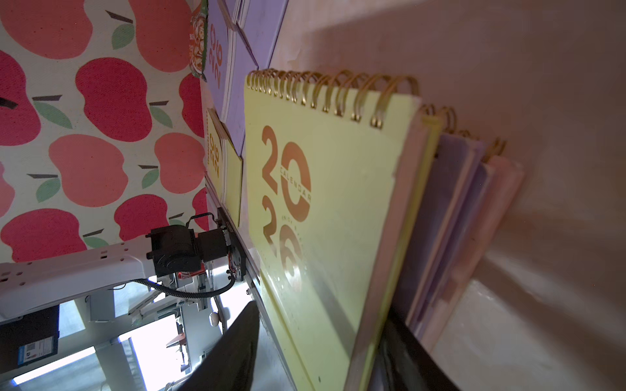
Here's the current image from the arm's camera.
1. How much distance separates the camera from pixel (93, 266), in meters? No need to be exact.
About 0.34m from the camera.
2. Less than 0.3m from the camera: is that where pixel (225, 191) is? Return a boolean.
false
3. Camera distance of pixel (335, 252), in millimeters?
About 85mm from the camera.
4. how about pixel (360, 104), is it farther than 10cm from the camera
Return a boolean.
false
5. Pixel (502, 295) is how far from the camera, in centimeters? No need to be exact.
Around 9cm.
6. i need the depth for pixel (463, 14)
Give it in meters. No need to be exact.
Roughly 0.09m from the viewpoint.
